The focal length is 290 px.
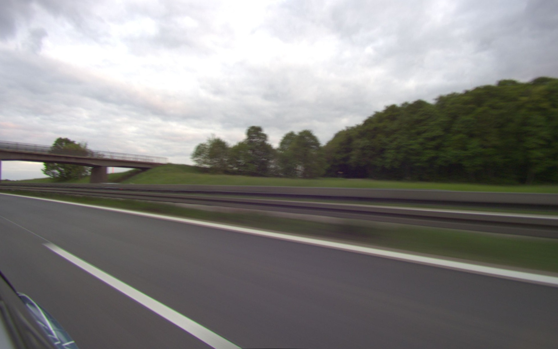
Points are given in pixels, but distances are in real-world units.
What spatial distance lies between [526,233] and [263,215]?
7.58 metres

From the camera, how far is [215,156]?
210 feet

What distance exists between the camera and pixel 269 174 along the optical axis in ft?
248

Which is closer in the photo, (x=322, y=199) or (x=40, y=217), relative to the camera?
(x=322, y=199)

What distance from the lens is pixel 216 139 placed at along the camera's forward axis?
67037 millimetres

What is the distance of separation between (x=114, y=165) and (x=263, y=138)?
115ft

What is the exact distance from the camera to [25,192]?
3101cm

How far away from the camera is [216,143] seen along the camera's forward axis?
66.6 meters

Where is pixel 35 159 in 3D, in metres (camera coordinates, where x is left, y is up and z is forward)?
(38.29, 2.24, 46.37)

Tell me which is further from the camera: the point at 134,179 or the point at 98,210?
the point at 134,179

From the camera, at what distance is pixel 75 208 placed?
1515cm

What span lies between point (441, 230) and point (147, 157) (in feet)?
200

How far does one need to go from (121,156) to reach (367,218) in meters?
58.7

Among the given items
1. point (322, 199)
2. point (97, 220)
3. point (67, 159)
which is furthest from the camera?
point (67, 159)

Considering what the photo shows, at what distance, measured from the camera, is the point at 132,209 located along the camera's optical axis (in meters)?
14.4

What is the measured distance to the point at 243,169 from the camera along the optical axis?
69.5 m

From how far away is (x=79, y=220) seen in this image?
35.0 ft

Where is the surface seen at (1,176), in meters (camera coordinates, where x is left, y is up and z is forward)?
(40.59, -0.41, 42.98)

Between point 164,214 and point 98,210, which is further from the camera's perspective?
point 98,210

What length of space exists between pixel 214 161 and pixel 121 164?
18270 millimetres

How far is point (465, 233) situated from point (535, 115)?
323 ft

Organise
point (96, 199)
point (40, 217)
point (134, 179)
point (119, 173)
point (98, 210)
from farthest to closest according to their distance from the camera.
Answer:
point (119, 173), point (134, 179), point (96, 199), point (98, 210), point (40, 217)

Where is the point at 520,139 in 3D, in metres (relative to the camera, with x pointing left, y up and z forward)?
(-67.16, 9.03, 79.35)
